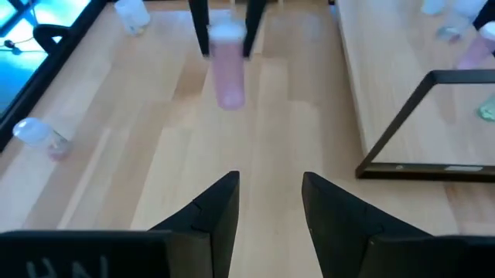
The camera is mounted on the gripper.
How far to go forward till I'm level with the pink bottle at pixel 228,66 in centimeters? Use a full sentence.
Moving straight along its axis, the tool tip reaches the level of the pink bottle at pixel 228,66 after 7.6cm.
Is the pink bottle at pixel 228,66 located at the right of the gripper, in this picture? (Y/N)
N.
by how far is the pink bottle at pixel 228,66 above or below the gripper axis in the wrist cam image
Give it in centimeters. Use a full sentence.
In the end effector frame, the vertical misalignment between the approach axis and the pink bottle at pixel 228,66 is 4.6cm up.
